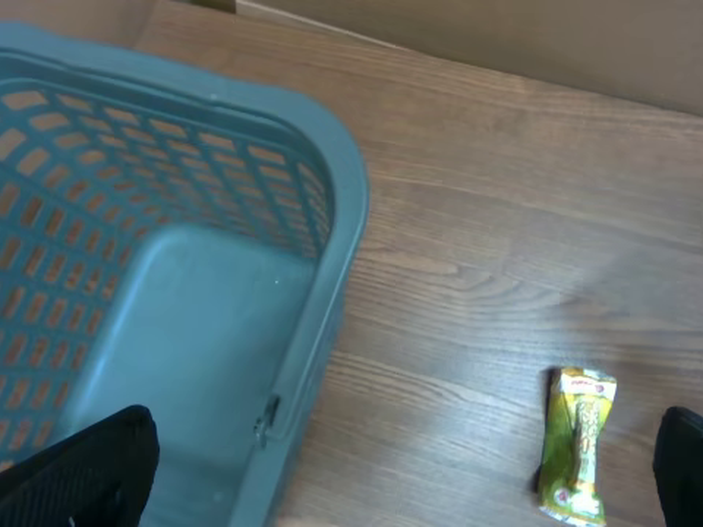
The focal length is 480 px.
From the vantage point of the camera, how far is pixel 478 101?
56.3 centimetres

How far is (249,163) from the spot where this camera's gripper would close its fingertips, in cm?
26.6

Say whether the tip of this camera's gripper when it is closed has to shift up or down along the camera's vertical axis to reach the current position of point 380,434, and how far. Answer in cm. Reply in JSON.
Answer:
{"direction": "down", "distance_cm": 13.8}

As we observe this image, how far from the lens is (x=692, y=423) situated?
7.5 centimetres

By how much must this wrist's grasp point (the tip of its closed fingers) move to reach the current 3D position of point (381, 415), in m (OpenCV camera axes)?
(0.023, 0.120, 0.388)

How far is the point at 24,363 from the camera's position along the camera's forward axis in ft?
1.427

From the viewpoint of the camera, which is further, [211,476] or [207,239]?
[207,239]

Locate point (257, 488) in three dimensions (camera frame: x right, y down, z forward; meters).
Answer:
(-0.042, 0.102, 0.220)

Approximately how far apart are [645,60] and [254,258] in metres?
0.481

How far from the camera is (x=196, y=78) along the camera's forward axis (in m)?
0.279

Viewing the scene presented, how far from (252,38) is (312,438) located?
1.620ft

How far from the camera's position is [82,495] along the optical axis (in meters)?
0.075

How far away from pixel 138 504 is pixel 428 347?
1.389 ft

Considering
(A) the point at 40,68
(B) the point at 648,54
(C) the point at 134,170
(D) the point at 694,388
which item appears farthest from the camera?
(B) the point at 648,54

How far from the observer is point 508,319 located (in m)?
0.491

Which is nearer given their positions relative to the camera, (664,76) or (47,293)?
(47,293)

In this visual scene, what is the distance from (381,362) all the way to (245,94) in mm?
313

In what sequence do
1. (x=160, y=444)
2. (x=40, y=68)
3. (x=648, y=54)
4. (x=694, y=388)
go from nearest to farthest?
(x=160, y=444) → (x=40, y=68) → (x=694, y=388) → (x=648, y=54)

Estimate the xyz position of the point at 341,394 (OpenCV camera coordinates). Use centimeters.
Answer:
(-0.9, 13.5, 49.3)

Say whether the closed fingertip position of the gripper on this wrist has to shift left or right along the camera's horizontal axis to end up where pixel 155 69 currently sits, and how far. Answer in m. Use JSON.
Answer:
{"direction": "left", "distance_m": 0.120}

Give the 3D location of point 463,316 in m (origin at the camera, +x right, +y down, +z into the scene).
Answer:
(0.120, 0.057, 0.498)

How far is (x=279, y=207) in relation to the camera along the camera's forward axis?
398 millimetres

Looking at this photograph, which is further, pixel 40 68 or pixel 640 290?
pixel 640 290

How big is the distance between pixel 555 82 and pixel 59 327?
59.5 cm

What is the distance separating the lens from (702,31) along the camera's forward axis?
0.437 m

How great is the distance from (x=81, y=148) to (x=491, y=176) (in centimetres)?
39.8

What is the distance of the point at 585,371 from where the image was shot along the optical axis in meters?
0.447
